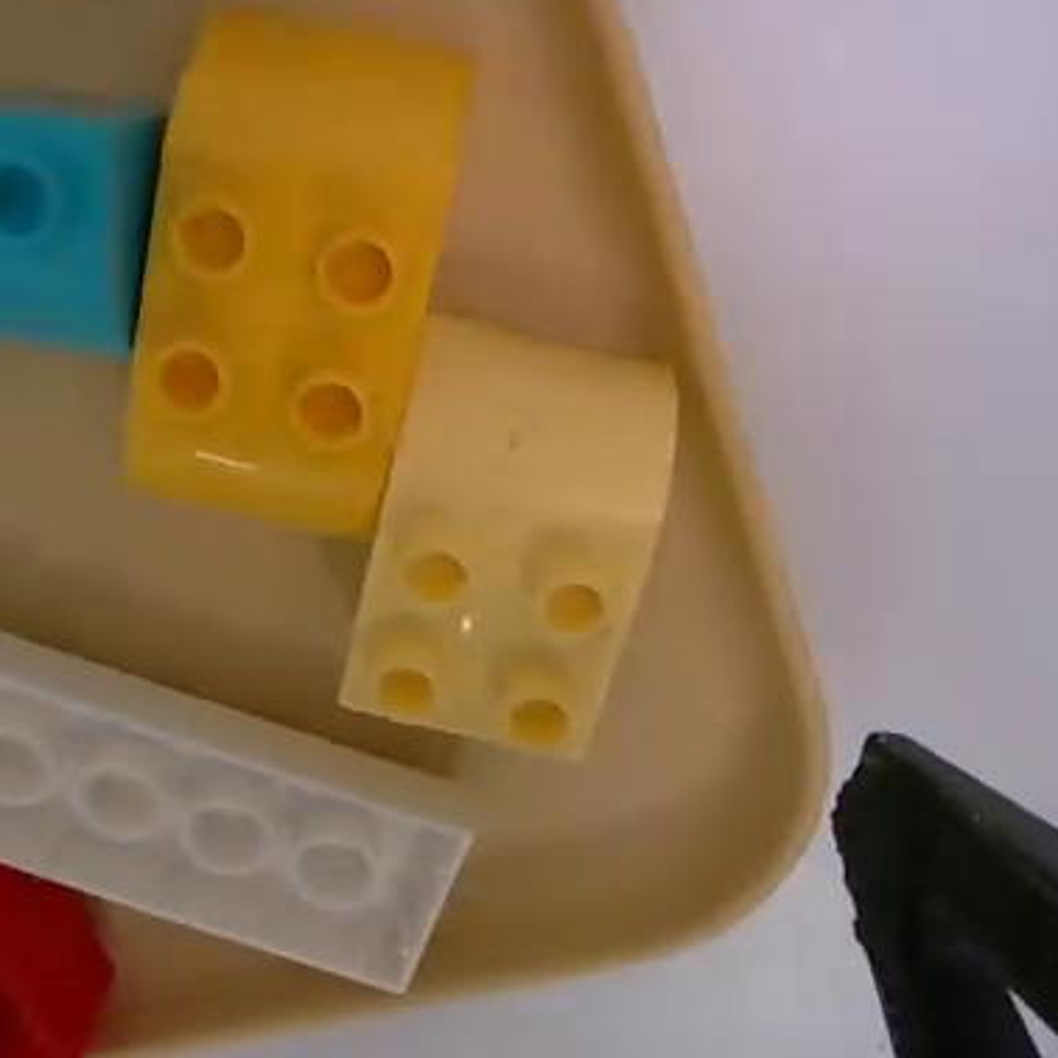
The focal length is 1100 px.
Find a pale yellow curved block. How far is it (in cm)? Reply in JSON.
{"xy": [535, 454], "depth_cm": 12.5}
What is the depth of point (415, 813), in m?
0.150
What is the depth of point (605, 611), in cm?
12.5
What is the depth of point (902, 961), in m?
0.083
